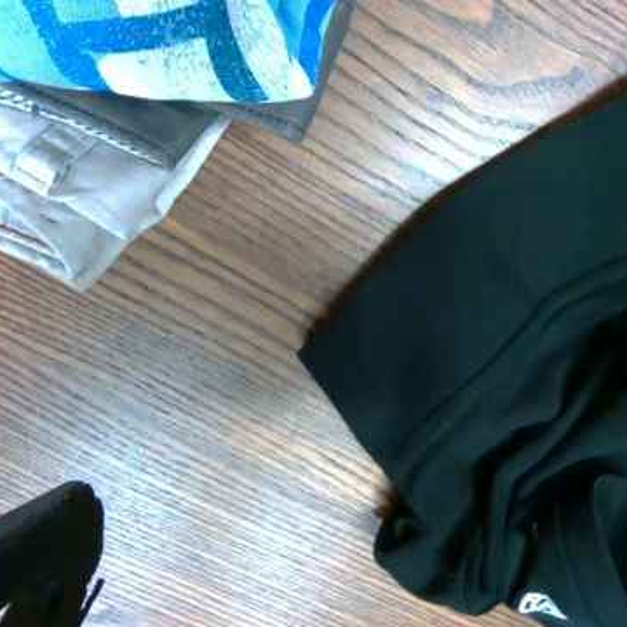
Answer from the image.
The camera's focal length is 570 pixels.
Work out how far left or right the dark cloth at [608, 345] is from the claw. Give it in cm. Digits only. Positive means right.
+8.9
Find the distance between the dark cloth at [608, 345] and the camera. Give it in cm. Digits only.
21.3
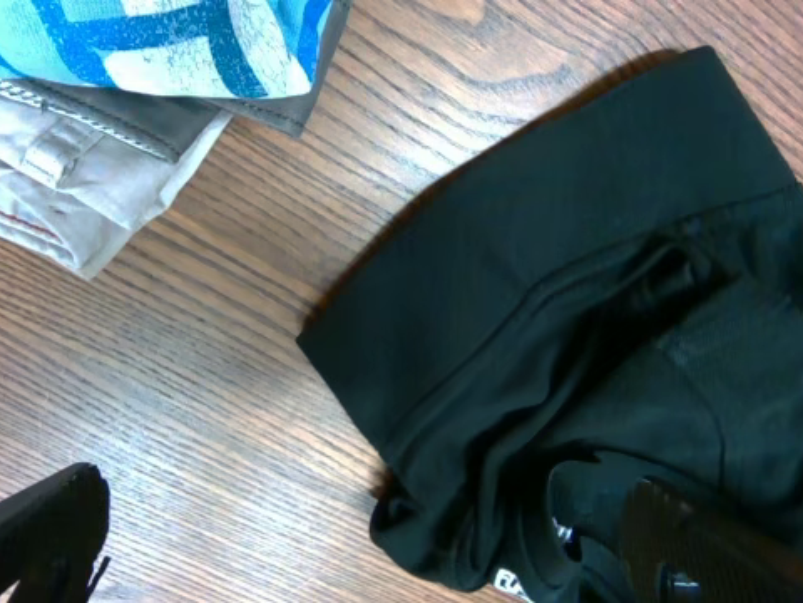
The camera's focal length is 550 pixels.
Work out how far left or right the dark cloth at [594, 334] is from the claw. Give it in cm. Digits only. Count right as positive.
+8.9
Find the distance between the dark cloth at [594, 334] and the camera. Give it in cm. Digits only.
21.3
